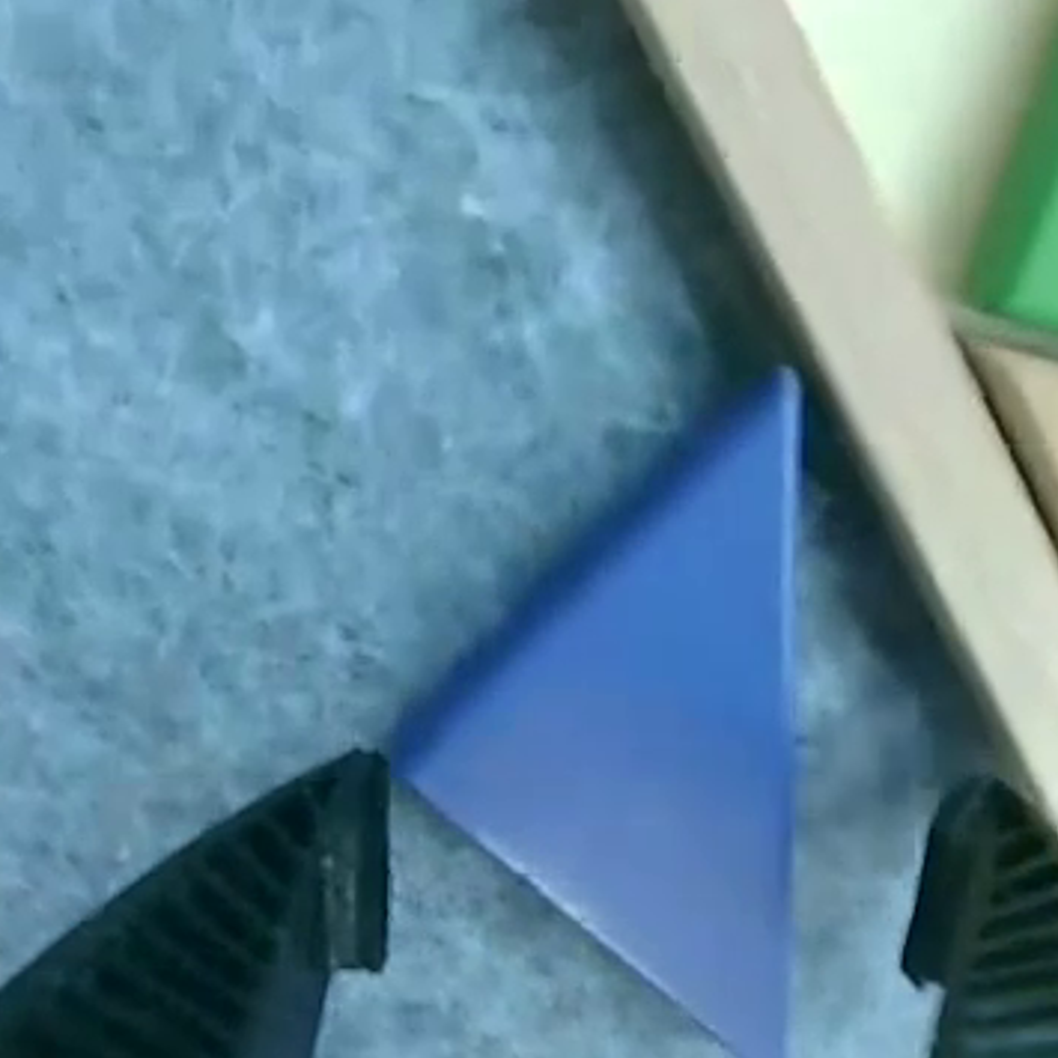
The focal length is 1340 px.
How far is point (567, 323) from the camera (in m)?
0.110
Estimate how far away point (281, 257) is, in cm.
10.8
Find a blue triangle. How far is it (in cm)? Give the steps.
Pixel: (606, 746)
Opposite edges: (410, 721), (791, 727)
Span in pixels = √((791 − 410)² + (727 − 721)²) = 381 px
Physical span ≈ 3.2 cm
Depth = focal length × physical span ÷ span in pixels = 1340 × 3.2 ÷ 381 = 11.3 cm
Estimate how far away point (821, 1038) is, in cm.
13.1
